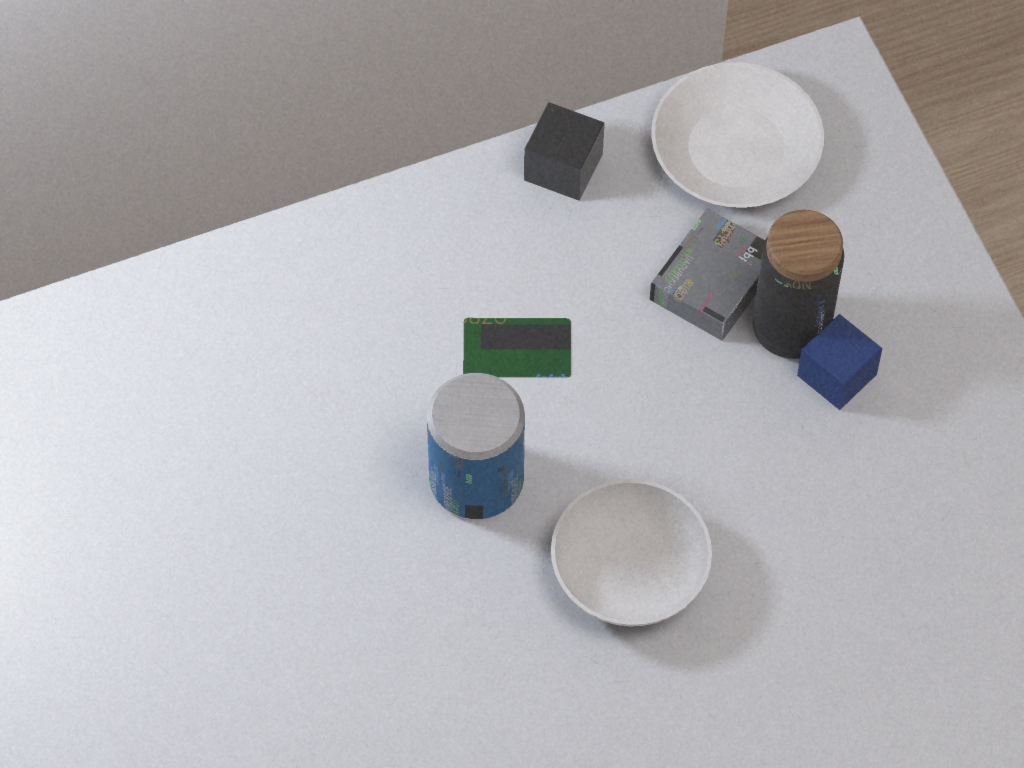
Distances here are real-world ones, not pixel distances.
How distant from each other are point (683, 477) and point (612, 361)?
117 millimetres

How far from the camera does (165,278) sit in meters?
2.642

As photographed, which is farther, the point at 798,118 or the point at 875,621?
the point at 798,118

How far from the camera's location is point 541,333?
8.589ft

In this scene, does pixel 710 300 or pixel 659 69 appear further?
pixel 659 69

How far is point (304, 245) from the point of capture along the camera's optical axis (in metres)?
2.657

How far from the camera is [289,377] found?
259.9 centimetres

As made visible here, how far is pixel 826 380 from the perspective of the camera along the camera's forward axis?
256.7 cm

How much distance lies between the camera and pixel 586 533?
2523 mm

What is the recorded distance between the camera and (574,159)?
8.659 ft

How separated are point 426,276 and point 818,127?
0.347 m

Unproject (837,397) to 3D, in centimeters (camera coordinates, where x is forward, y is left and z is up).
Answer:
(257.3, -25.6, -1.1)

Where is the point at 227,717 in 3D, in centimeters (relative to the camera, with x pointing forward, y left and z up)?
(245.9, 21.4, -25.1)

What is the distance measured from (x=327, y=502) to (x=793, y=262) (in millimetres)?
407

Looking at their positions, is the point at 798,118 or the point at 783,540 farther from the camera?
the point at 798,118

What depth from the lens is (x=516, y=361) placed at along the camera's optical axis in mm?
2605

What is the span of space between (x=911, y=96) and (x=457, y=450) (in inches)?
54.52

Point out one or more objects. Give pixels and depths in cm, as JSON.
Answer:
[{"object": "jar", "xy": [797, 281], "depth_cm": 250.4}, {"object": "can", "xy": [476, 445], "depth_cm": 244.6}]
